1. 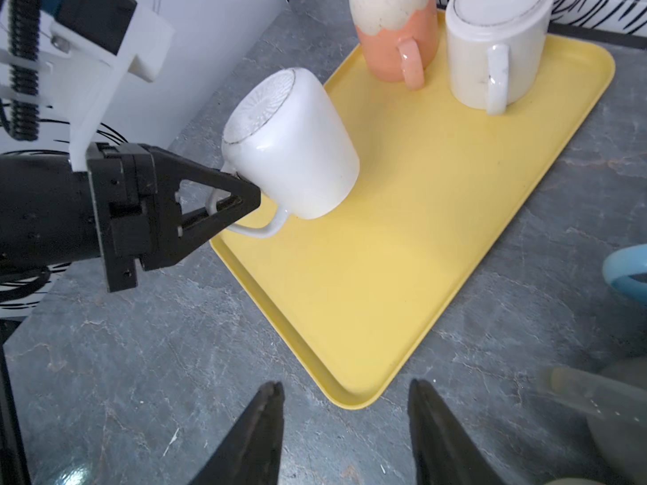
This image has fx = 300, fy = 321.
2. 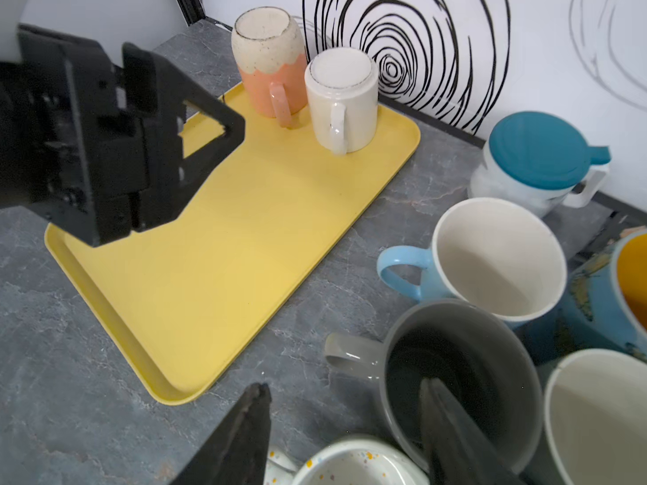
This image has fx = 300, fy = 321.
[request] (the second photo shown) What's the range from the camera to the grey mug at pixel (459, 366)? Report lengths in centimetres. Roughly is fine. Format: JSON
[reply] {"result_cm": 23}
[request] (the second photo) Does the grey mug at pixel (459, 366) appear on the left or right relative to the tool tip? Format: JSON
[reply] {"result": "right"}
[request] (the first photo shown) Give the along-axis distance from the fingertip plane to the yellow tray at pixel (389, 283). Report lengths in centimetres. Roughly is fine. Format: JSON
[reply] {"result_cm": 16}
